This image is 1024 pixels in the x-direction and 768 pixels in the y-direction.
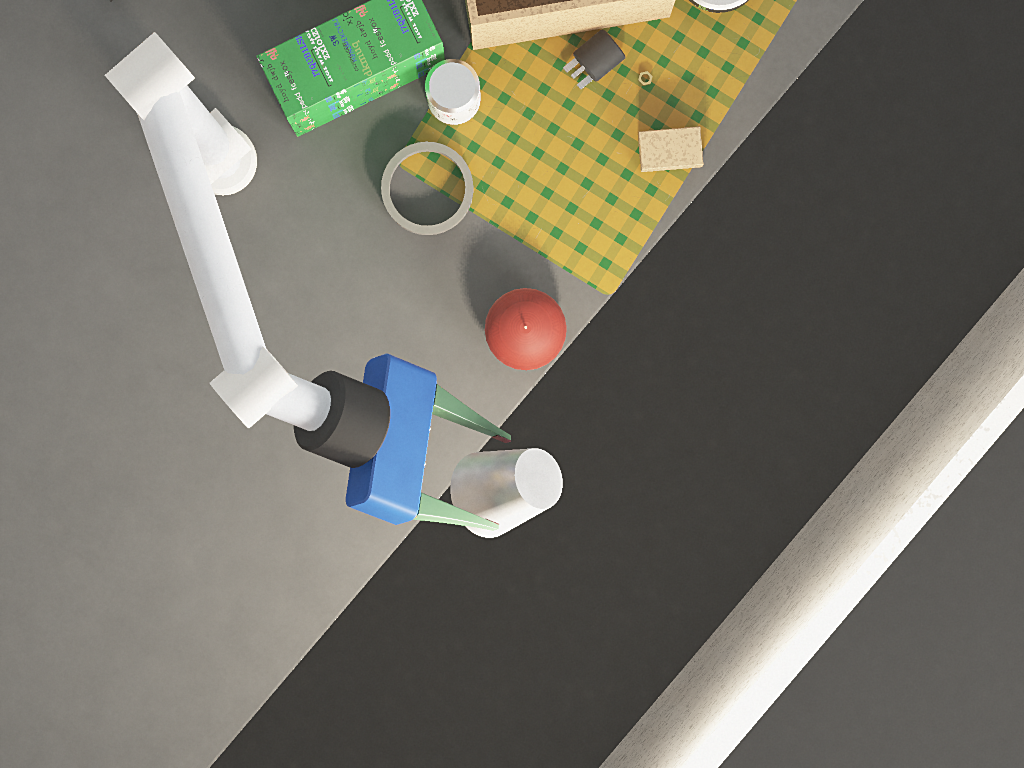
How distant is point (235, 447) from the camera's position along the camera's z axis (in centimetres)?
420.5

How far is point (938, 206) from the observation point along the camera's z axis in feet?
16.703

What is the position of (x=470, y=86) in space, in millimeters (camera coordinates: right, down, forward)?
(-40, -289, 4080)

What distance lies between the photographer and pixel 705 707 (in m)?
4.335

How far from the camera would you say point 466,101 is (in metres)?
4.079

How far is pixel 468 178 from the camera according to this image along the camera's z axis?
4188 mm

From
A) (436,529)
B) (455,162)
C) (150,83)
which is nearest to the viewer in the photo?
(150,83)

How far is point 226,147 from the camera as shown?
4009 mm

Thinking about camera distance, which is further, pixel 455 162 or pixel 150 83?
pixel 455 162

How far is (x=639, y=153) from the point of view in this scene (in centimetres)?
420.7

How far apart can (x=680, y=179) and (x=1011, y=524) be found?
104.2 cm

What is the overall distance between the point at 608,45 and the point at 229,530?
0.615m

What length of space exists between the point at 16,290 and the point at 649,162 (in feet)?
2.122

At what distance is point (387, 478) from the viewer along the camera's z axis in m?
3.737

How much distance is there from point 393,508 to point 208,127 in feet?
1.347

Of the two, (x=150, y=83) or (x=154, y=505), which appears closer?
(x=150, y=83)

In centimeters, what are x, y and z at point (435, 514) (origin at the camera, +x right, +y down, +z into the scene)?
(-6.9, 11.7, 377.6)

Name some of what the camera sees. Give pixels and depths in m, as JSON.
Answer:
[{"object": "cup", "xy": [506, 486], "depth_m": 3.811}, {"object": "box", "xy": [351, 60], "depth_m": 4.005}]
